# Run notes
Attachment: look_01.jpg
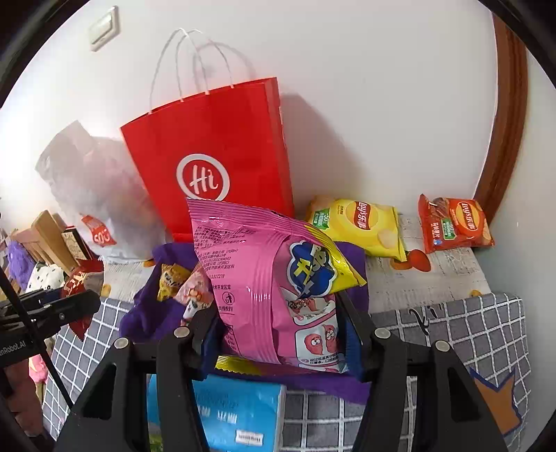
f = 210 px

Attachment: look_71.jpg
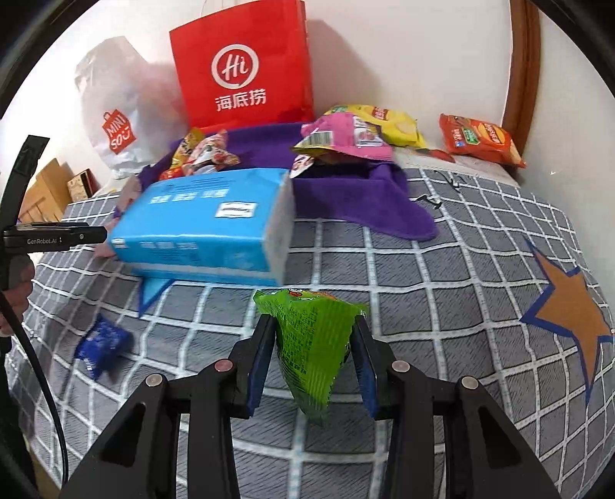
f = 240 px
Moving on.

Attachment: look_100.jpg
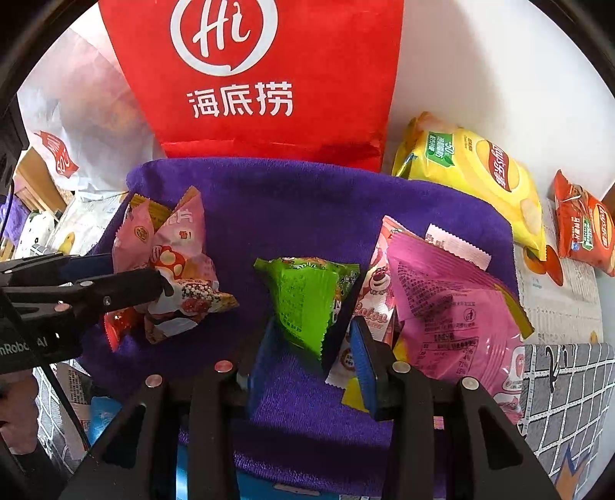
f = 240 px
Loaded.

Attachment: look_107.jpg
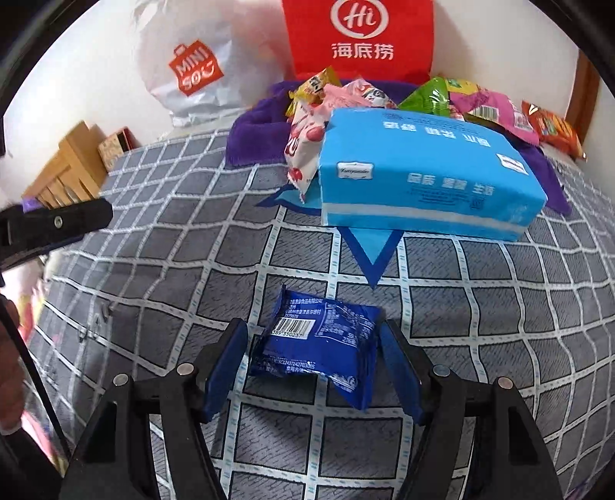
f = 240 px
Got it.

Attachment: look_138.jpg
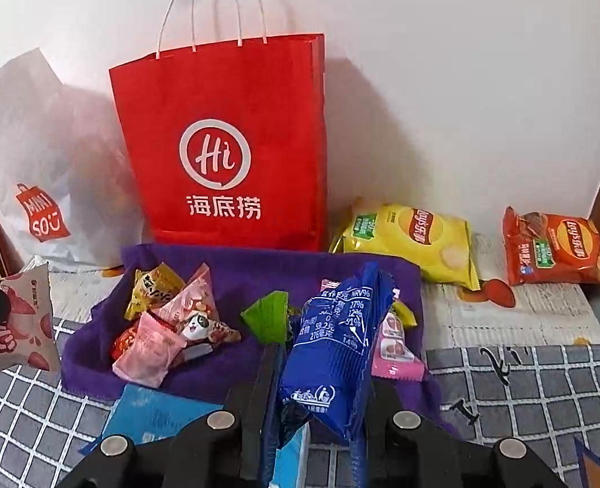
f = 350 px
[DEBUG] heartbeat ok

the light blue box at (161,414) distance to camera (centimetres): 22.4
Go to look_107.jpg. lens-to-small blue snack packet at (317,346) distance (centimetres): 10.1
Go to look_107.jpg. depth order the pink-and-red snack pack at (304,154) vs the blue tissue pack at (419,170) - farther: pink-and-red snack pack
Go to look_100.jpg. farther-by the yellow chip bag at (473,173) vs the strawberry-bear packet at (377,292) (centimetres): 2.6
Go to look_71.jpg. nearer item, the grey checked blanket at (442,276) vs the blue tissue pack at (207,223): blue tissue pack
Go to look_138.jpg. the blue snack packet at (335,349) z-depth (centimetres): 8.7
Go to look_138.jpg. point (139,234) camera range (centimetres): 45.6
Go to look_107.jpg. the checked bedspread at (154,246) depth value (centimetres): 17.3
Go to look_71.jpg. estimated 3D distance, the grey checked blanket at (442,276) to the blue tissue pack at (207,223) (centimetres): 17.4
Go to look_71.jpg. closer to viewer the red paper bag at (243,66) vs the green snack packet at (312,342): green snack packet
